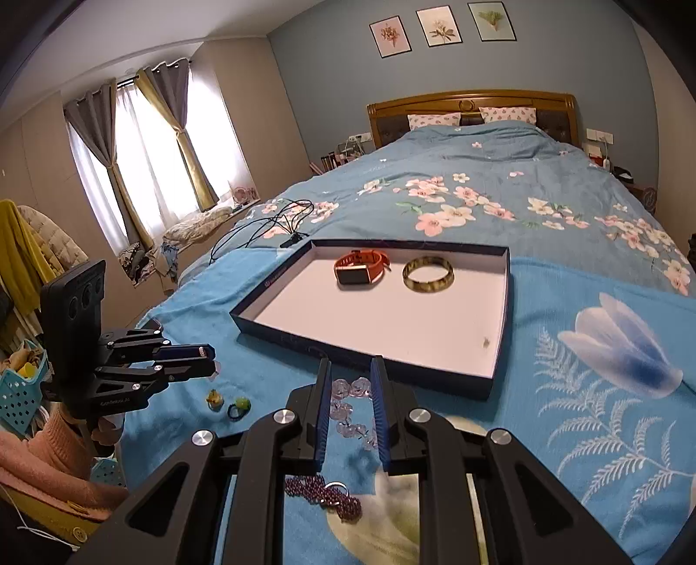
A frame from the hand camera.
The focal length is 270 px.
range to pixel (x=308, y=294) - 0.35 metres
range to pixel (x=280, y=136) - 2.36 metres
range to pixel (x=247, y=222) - 1.07 metres
